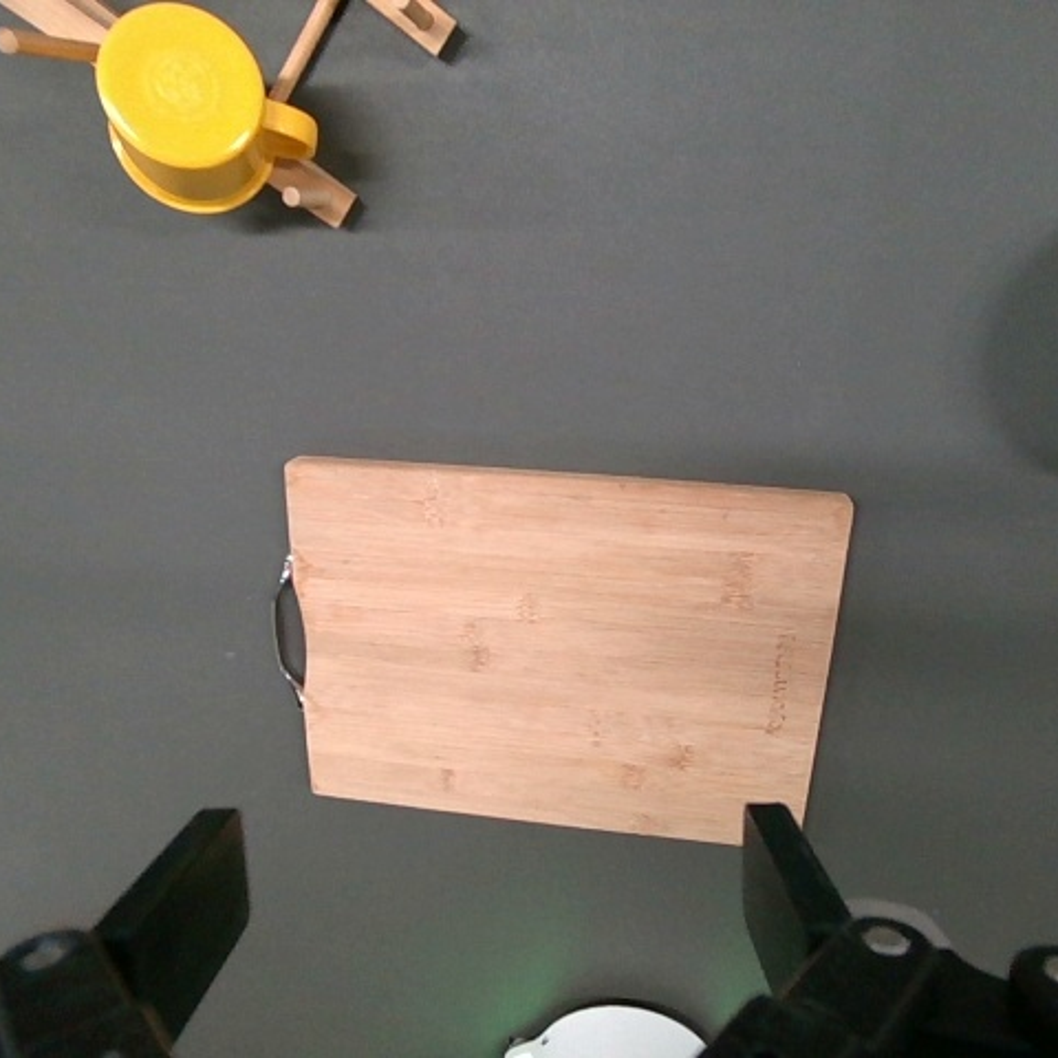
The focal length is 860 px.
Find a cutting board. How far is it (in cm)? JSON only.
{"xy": [567, 649], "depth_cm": 52.4}
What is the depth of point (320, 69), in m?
0.446
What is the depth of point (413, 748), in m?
0.567
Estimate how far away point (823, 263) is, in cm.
44.4
